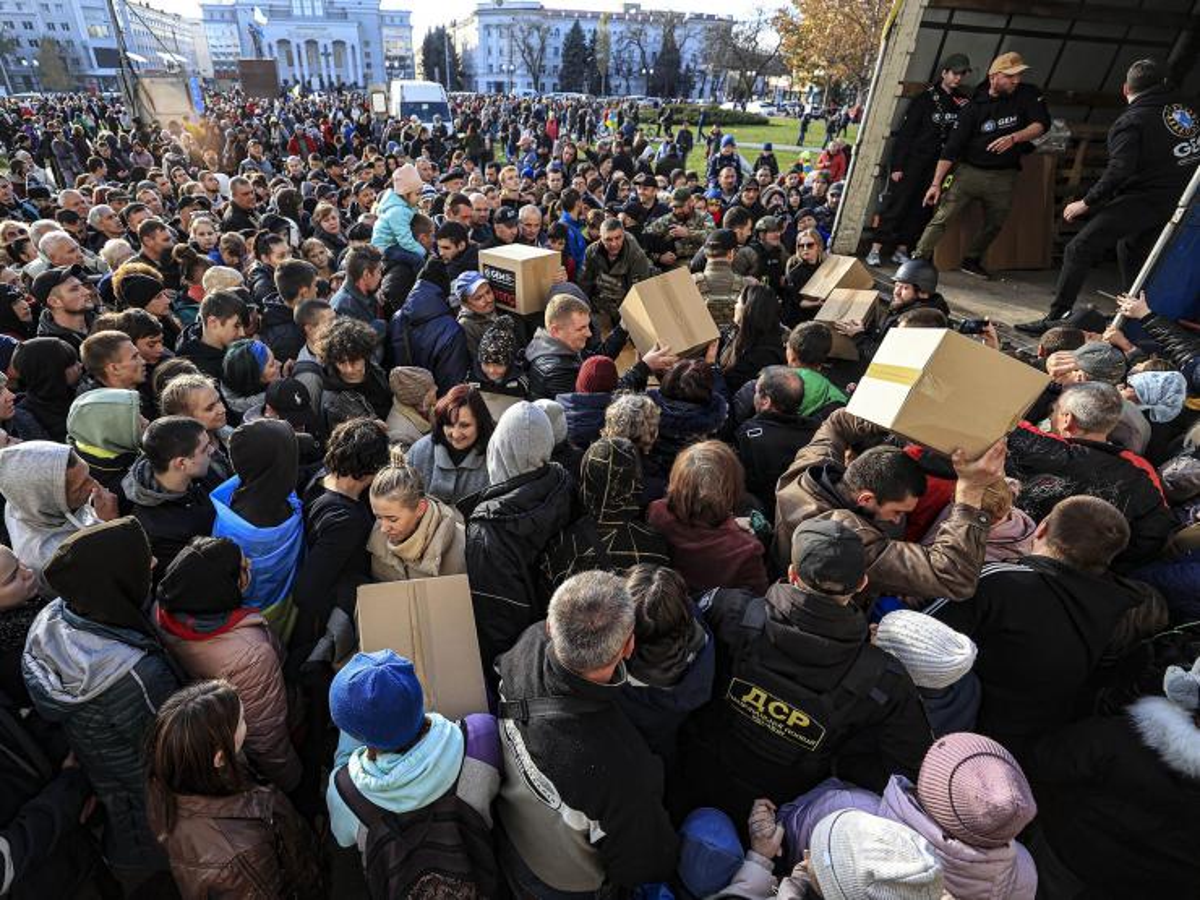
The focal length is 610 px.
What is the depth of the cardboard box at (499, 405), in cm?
377.9
